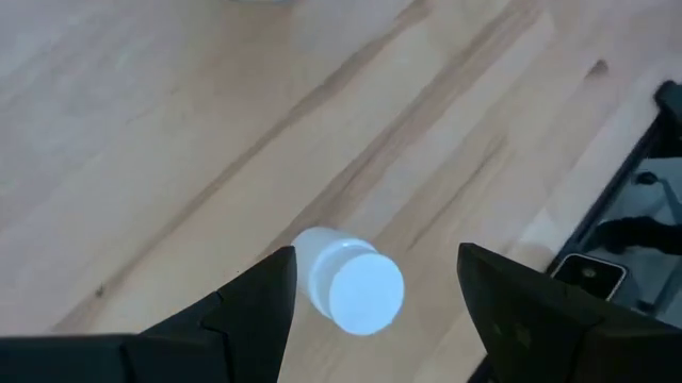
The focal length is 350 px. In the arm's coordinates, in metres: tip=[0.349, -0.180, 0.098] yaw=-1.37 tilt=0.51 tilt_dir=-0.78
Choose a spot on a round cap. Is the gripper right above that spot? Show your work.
Round cap: at (368, 285)
Spot straight below the gripper: (290, 217)
Gap right in the image ≈ 0.013 m
Gap up in the image ≈ -0.021 m
Image right, in the arm's axes = (cos(yaw), sin(yaw)) = (cos(-1.37), sin(-1.37)) = (0.199, -0.980)
Image up, in the arm's axes = (-sin(yaw), cos(yaw)) = (0.980, 0.199)
Move = gap right · image right + gap up · image up = 0.013 · (0.199, -0.980) + (-0.021) · (0.980, 0.199) = (-0.018, -0.017) m
Target = tip + move = (0.349, -0.180) + (-0.018, -0.017) = (0.331, -0.197) m
Length of the move = √((-0.018)² + (-0.017)²) = 0.025 m
Lined up (within 0.02 m)? 0.025 ≥ 0.02, so no
